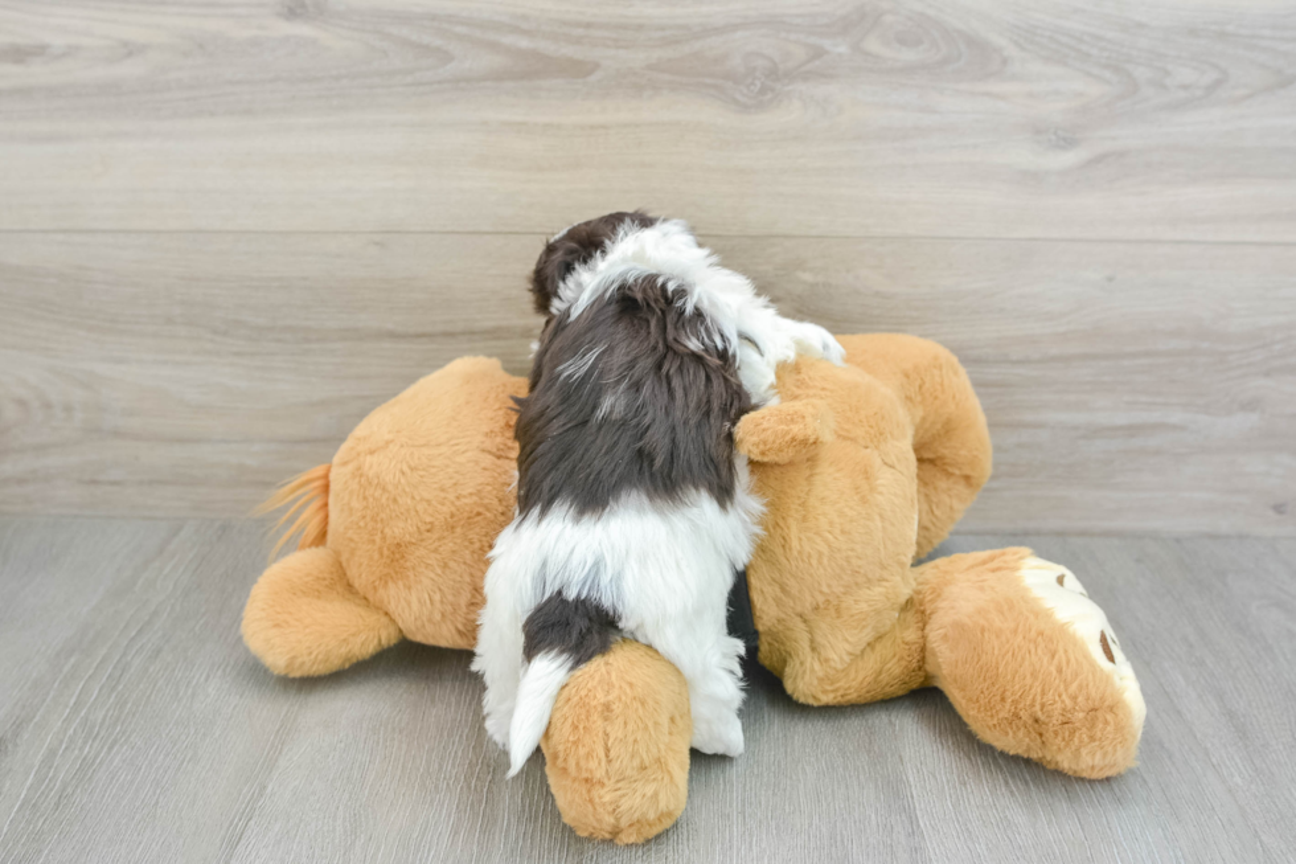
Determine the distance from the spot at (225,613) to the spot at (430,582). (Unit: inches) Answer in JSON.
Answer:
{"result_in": 7.2}
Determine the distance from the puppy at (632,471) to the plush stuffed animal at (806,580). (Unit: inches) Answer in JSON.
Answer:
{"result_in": 4.7}
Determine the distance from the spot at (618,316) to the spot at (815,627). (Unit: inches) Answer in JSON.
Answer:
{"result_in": 7.9}
